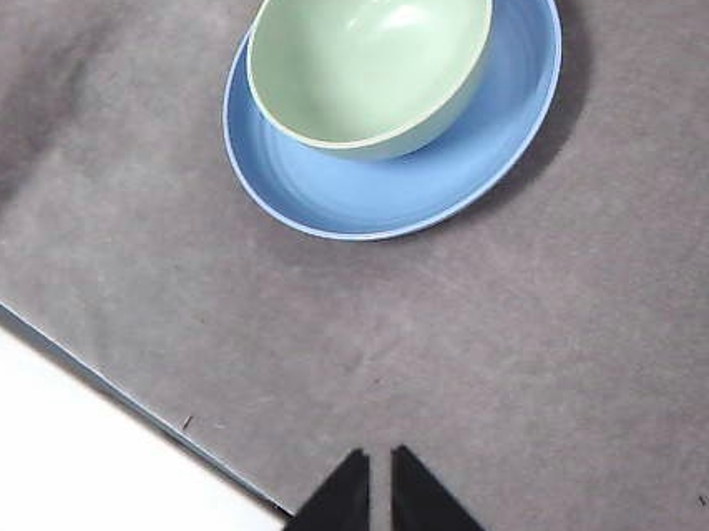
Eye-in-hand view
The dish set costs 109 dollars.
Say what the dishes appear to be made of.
They look like smooth, hard plastic or a similar material, though it's hard to be certain.
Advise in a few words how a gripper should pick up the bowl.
Pinch its rim gently and lift straight up.
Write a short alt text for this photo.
A pale green bowl sits on a blue plate on a grey-brown surface, with dark gripper tips at the bottom edge.
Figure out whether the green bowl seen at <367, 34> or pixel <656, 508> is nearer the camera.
Pixel <656, 508>
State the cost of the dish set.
The dish set costs 109 dollars.
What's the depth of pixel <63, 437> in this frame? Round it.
45 centimeters
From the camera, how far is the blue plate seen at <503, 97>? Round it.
41 centimeters
